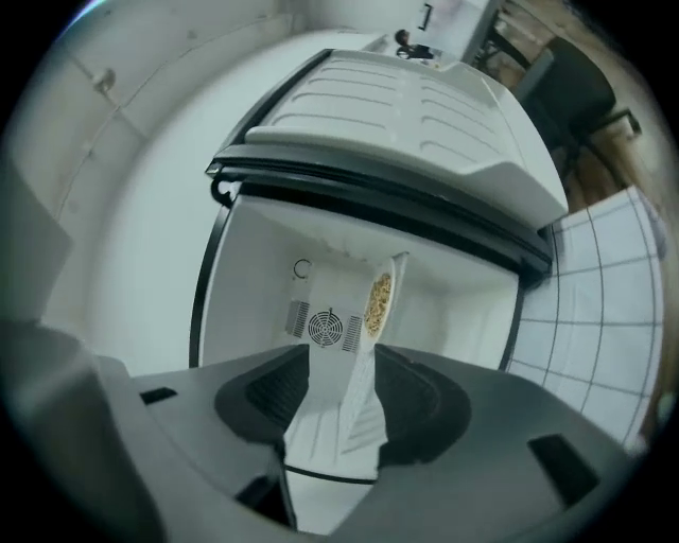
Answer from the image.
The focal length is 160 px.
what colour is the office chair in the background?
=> The chair is black.
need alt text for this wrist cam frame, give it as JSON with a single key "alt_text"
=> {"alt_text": "Fisheye view of a gripper reaching into an open white cooler-style box with a round vent inside."}
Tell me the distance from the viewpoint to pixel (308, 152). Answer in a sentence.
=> The distance from the camera to pixel (308, 152) is 12.3 cm.
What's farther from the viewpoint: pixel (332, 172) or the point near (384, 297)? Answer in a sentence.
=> Of pixel (332, 172) and the point near (384, 297), the one farther from the camera is the point near (384, 297).
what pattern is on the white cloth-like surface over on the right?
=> dark grid lines
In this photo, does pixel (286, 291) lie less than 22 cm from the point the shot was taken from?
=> No
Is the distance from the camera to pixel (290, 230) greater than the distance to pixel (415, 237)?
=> Yes
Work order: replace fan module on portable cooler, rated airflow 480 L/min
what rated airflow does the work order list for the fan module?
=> The work order lists a rated airflow of 480 L/min.
